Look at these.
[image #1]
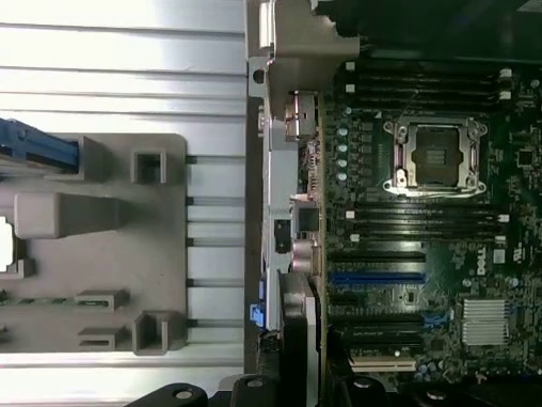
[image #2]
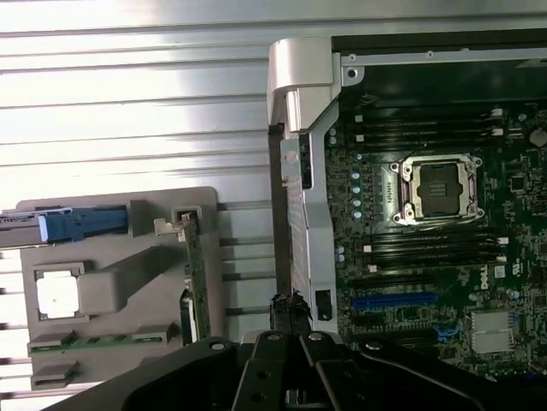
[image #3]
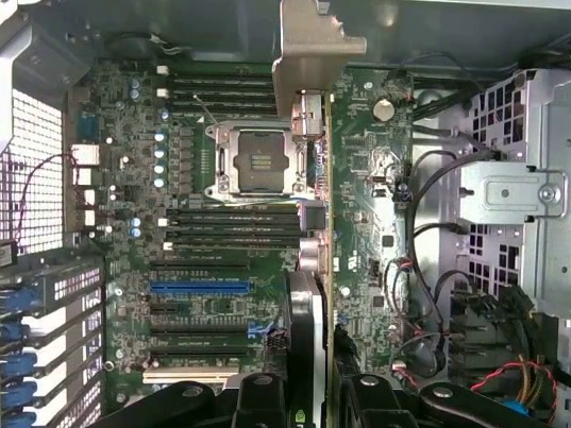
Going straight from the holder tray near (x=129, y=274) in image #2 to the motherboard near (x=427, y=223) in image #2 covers 11.8 inches.
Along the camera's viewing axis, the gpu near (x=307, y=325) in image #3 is 5.2 inches out.
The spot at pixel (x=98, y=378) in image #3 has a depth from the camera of 14.5 inches.
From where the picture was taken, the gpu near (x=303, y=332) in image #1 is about 5.2 inches away.
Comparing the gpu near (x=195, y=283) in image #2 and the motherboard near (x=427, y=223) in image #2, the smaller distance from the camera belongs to the gpu.
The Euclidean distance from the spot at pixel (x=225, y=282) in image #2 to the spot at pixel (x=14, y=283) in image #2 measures 9.3 inches.
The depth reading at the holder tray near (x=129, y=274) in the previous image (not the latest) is 10.3 inches.
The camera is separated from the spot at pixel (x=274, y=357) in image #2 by 3.7 inches.
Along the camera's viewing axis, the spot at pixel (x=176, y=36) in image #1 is 16.2 inches out.
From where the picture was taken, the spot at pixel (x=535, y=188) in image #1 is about 15.9 inches away.
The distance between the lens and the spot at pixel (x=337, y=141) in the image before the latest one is 14.1 inches.
